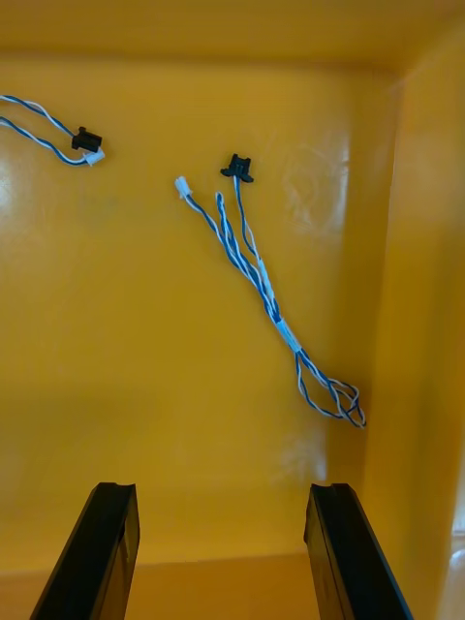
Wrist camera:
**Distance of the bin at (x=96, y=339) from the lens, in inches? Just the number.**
7.5

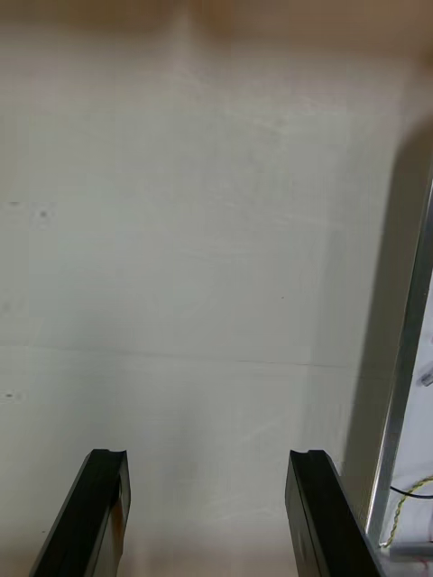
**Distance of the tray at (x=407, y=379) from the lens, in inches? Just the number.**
9.8

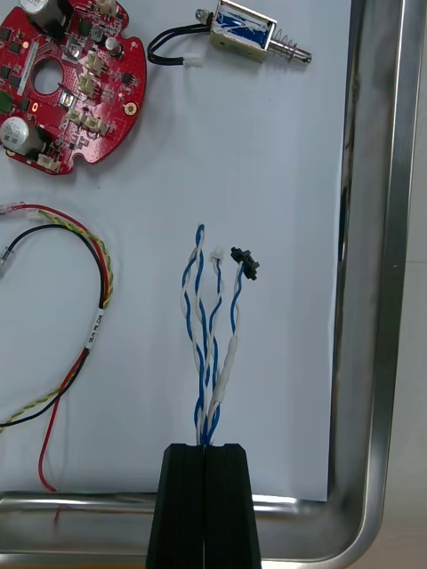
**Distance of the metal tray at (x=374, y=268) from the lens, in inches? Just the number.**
6.8

